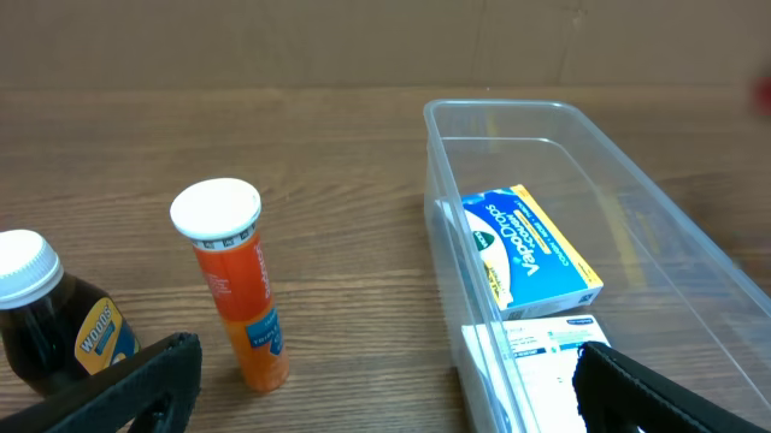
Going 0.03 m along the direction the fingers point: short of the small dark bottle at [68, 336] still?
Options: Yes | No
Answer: Yes
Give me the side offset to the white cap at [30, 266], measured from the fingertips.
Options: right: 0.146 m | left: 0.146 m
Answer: left: 0.146 m
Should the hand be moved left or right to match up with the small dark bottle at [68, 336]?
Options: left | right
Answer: left
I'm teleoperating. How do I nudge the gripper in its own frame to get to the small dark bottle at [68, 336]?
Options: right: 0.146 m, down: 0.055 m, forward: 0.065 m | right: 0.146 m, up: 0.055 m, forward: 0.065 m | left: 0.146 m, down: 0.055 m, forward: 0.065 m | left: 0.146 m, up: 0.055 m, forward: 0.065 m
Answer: left: 0.146 m, down: 0.055 m, forward: 0.065 m
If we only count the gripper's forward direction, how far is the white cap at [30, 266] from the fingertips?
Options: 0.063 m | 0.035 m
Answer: 0.063 m
